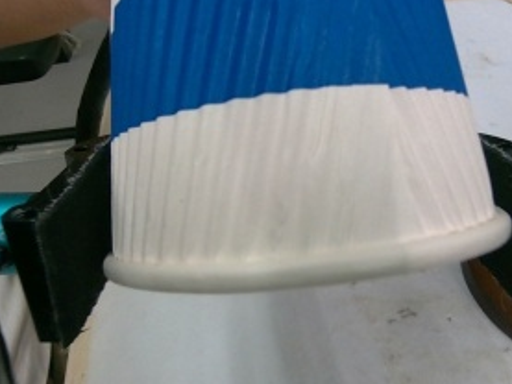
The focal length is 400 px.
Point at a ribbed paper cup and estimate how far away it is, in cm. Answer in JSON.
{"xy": [300, 170], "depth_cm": 6.3}
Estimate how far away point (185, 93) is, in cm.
6.7
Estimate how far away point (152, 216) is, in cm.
7.1
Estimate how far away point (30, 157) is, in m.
1.371
